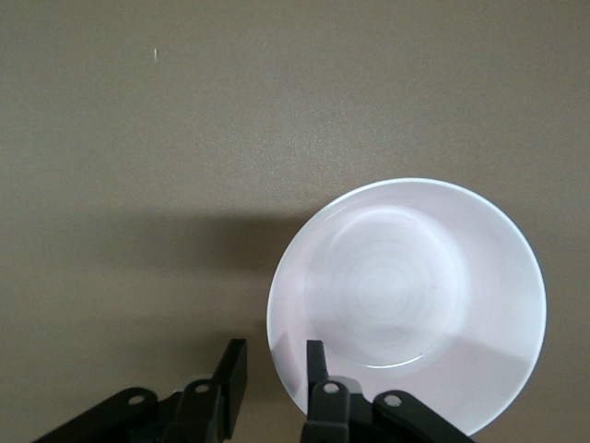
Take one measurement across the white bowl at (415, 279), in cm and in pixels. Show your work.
Physical size ≈ 11.8 cm
Edge pixels: (271, 282), (545, 319)
Size in pixels = √((545 - 271)² + (319 - 282)²) = 276 px
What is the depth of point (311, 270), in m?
0.192
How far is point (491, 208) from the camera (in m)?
0.147
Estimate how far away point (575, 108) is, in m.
0.186
